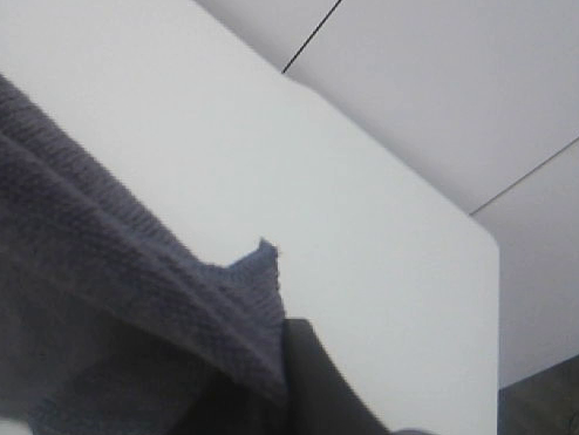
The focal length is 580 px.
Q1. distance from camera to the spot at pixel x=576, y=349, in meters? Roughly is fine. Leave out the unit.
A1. 0.93

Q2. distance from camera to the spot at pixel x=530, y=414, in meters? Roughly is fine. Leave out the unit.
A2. 1.98

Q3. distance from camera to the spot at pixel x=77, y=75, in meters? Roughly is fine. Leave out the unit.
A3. 0.61

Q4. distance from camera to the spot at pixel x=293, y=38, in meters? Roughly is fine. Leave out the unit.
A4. 0.81

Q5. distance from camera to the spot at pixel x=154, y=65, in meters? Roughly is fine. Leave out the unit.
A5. 0.70

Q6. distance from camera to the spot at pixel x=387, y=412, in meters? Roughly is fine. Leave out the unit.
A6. 0.59

